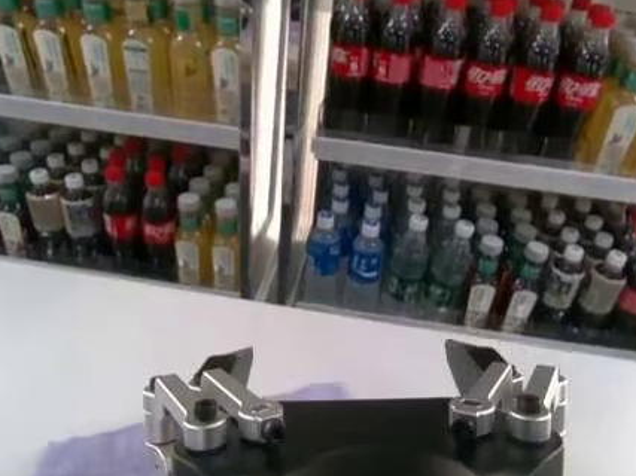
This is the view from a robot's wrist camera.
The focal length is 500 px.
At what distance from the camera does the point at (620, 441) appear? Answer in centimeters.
25 centimeters
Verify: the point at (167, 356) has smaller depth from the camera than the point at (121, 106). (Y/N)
Y
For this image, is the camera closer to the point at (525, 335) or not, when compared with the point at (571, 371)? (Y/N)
N
